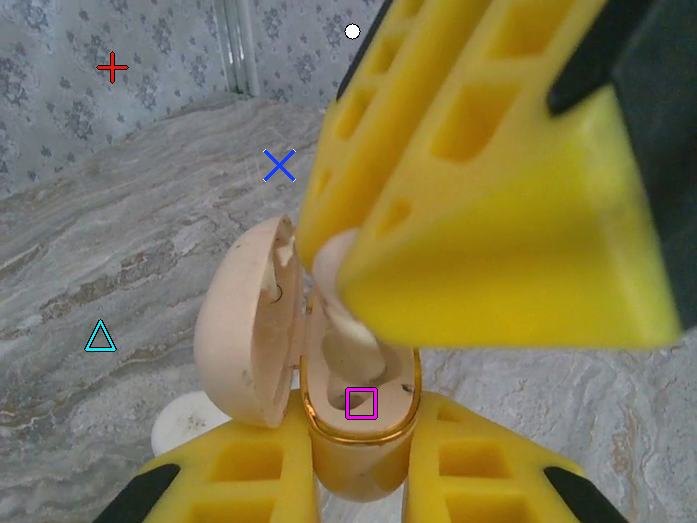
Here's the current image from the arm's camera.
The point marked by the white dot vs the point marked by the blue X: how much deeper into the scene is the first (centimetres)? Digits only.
12
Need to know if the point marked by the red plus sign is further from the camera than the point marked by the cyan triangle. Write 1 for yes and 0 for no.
1
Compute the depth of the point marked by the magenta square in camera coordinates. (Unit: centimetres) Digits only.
7
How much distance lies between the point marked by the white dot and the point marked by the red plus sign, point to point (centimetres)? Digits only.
34
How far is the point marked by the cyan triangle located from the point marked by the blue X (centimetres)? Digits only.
29
